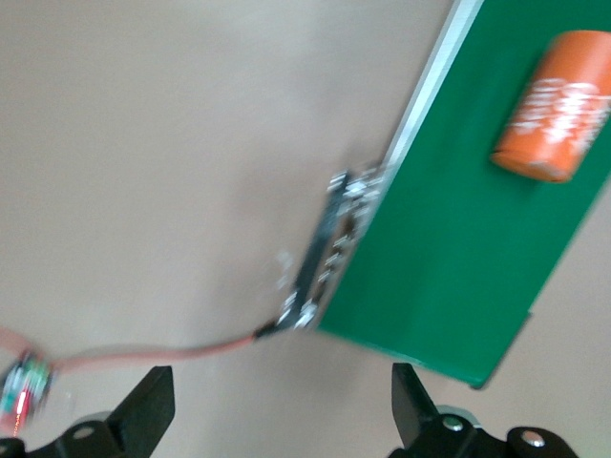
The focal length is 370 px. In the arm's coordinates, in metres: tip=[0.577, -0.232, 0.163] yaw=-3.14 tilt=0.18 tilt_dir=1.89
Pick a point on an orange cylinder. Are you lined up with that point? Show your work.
Orange cylinder: pixel (560, 114)
Where the gripper would land: (285, 253)
Error right in the image ≈ 0.169 m
Error up in the image ≈ 0.112 m
Image right, in the arm's axes = (cos(yaw), sin(yaw)) = (cos(-3.14), sin(-3.14)) = (-1.000, -0.002)
Image up, in the arm's axes = (-sin(yaw), cos(yaw)) = (0.002, -1.000)
Move = error right × image right + error up × image up = 0.169 × (-1.000, -0.002) + 0.112 × (0.002, -1.000) = (-0.169, -0.112) m
New position = tip + move = (0.577, -0.232) + (-0.169, -0.112) = (0.408, -0.344) m
Distance to move = √((-0.169)² + (-0.112)²) = 0.203 m
Lined up (within 0.02 m)? 0.203 ≥ 0.02, so no
